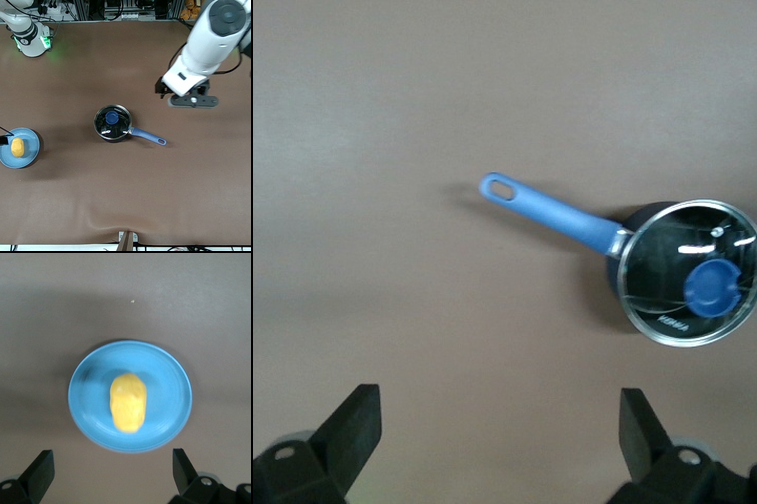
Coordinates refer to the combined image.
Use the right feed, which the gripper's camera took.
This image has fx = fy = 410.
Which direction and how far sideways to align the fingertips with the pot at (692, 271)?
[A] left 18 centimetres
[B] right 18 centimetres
[B]
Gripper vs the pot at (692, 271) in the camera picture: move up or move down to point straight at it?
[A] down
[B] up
[B]
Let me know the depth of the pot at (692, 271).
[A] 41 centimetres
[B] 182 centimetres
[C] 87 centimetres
[A]
